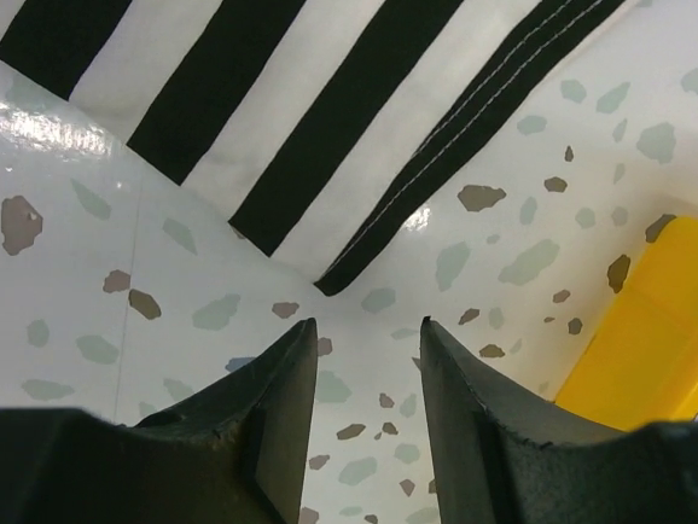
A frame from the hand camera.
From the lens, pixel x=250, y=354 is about 19.5 cm away.
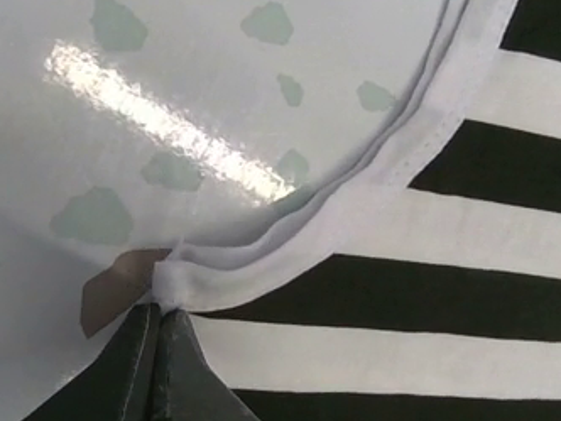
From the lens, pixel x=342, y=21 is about 15.5 cm away.
